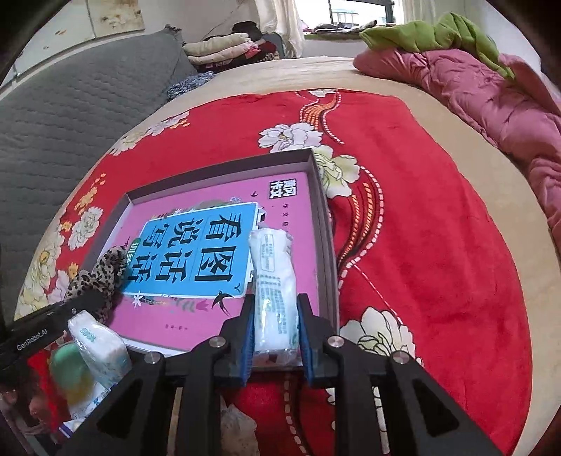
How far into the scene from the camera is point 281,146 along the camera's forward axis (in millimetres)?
303

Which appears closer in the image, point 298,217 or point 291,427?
point 291,427

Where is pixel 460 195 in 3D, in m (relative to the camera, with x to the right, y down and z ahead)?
(0.223, -0.062, 0.189)

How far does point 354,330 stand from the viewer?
13.2 centimetres

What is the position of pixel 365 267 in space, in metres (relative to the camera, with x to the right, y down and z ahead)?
(0.072, 0.018, 0.168)

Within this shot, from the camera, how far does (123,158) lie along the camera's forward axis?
0.422 m

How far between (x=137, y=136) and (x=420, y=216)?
0.727m

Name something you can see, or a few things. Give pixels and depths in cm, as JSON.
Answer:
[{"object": "white plastic-wrapped tissue pack", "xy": [274, 281], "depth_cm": 10.3}]

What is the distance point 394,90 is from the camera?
477mm

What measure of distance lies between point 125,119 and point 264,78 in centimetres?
65.0

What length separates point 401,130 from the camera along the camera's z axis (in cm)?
29.0

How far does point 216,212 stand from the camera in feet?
0.793

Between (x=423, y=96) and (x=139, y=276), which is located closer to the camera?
(x=139, y=276)

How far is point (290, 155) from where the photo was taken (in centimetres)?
24.7

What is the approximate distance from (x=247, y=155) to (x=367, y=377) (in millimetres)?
318

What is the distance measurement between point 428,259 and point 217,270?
0.195m

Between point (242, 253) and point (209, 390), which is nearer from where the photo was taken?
point (209, 390)

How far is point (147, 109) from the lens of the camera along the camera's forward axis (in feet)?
2.584
